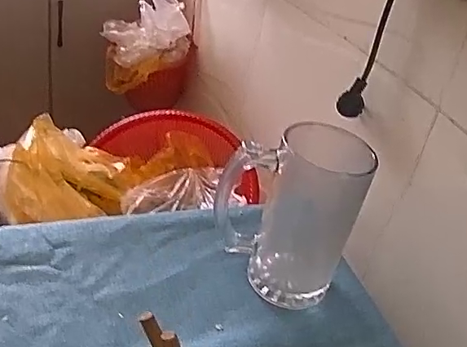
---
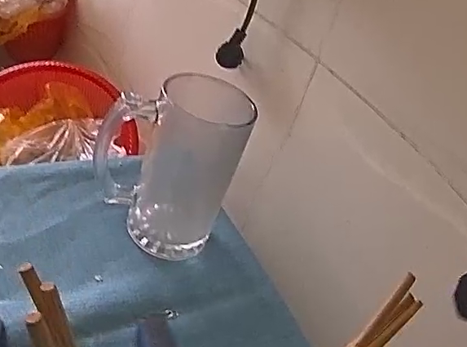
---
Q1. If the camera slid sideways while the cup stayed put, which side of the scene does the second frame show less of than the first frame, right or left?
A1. left

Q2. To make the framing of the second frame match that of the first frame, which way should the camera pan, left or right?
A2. left

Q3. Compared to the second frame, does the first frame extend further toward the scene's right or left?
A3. left

